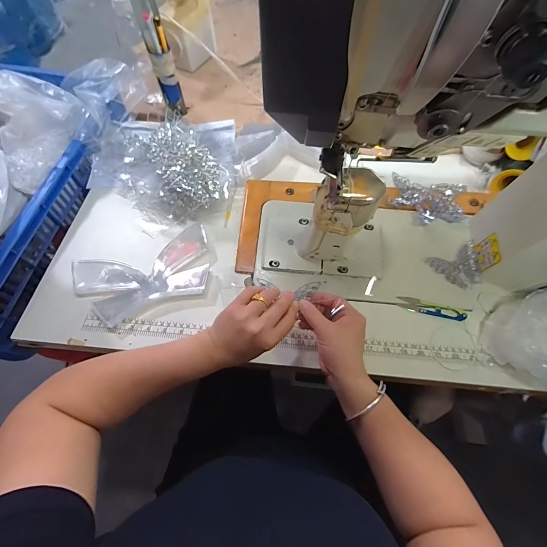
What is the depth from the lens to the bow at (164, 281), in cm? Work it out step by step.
Edge pixels: (75, 294), (212, 250)
True span across the line of sight ≈ 23.5 cm
Span in pixels = √((212 − 75)² + (294 − 250)²) = 144 px
Focal length ≈ 300 px
Depth = focal length × true span / span in pixels = 300 × 23.5 / 144 = 49.0 cm
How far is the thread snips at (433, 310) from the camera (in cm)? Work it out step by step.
Edge pixels: (398, 301), (467, 317)
True span across the line of sight ≈ 11.3 cm
Span in pixels = √((467 − 398)² + (317 − 301)²) = 71 px
Depth = focal length × true span / span in pixels = 300 × 11.3 / 71 = 47.7 cm
